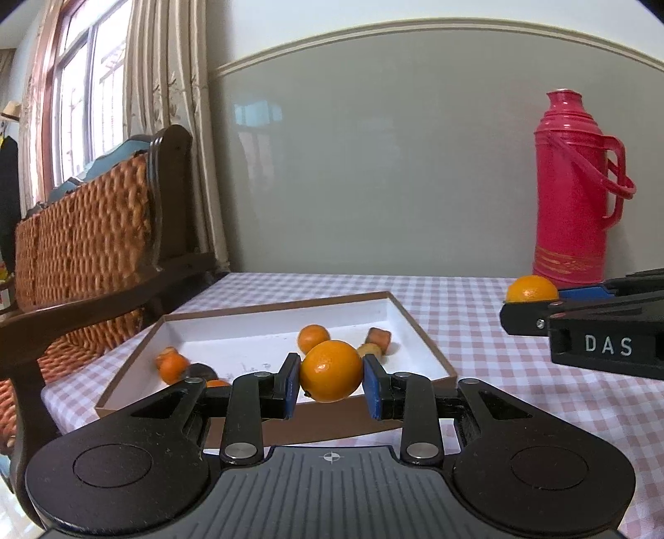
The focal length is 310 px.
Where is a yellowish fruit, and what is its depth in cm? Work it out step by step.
Pixel: (330, 371)
Opposite edges: (317, 345), (343, 398)
Apparent size = sqrt((343 - 317)**2 + (398 - 345)**2) = 59 px
Real size ~ 2.8 cm
Depth = focal length * real size / apparent size = 310 * 2.8 / 59 = 14.7 cm
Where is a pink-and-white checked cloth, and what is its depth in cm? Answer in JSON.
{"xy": [577, 394], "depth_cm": 22.8}
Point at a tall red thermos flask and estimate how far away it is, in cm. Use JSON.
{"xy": [575, 186], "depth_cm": 36.3}
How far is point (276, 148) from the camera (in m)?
0.667
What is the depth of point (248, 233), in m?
0.766
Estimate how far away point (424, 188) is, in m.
0.591
